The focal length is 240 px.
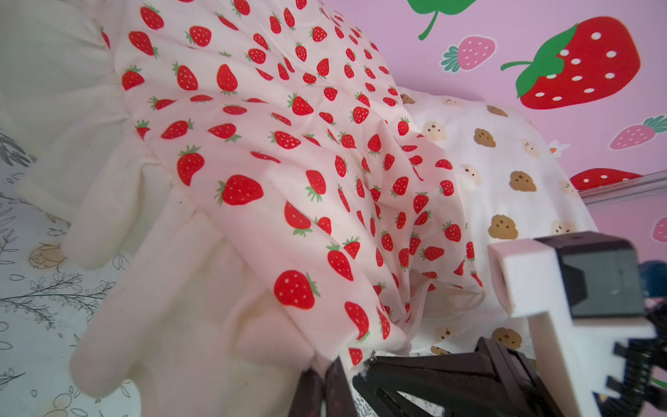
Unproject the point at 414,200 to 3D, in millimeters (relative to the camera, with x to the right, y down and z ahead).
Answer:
(73, -6, 223)

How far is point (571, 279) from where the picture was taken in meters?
0.098

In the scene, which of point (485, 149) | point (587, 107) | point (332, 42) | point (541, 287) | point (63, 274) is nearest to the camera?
point (541, 287)

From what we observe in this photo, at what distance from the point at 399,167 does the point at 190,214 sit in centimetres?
18.7

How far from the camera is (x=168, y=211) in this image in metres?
0.100

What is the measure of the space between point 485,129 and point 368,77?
0.705 ft

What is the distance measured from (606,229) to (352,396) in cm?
91.3

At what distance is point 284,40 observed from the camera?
0.782 ft

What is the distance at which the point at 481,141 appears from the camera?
0.373m

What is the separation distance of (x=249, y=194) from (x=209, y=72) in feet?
0.354

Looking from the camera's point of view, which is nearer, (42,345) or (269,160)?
(269,160)

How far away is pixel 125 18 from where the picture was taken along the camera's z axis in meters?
0.141

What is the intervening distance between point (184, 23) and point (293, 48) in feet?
0.363

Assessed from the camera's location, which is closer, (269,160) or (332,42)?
(269,160)

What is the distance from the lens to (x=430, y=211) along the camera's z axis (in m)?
0.217

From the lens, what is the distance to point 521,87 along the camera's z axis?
1.788ft

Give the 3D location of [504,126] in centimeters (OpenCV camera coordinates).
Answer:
(27.8, -12.4, 40.7)

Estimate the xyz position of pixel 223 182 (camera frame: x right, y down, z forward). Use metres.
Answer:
(-0.046, -0.010, 0.100)

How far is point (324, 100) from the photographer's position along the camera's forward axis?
0.245 meters

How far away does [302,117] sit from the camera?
200mm

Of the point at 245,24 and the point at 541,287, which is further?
the point at 245,24

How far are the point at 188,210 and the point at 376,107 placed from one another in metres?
0.243

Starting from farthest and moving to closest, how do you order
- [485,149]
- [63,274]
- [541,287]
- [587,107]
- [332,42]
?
1. [587,107]
2. [485,149]
3. [332,42]
4. [63,274]
5. [541,287]
